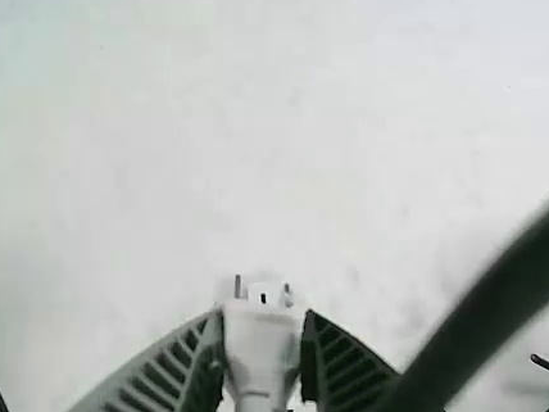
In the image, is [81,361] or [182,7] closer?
[81,361]

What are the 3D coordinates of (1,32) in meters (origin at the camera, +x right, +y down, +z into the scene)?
(-0.154, -0.098, 0.330)

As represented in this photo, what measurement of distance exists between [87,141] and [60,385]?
0.124 meters

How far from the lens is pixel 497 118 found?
32.7 cm

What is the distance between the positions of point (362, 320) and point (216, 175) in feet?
0.347

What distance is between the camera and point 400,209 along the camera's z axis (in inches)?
11.99

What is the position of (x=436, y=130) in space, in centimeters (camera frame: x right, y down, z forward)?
(9.0, -4.2, 32.2)

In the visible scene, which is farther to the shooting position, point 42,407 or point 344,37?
point 344,37

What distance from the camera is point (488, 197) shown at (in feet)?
1.015

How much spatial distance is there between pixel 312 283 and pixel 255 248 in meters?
0.033

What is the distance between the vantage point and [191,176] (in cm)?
30.4

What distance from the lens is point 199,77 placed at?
327 millimetres

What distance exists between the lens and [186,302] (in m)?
0.280

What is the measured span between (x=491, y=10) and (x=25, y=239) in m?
0.296

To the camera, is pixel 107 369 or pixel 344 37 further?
pixel 344 37

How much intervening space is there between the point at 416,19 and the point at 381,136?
0.083 m

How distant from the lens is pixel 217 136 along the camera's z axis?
31.4cm

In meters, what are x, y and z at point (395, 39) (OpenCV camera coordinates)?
(0.071, -0.098, 0.342)

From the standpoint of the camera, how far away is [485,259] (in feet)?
0.974

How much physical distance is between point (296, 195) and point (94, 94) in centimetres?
12.5

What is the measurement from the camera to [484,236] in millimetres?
301
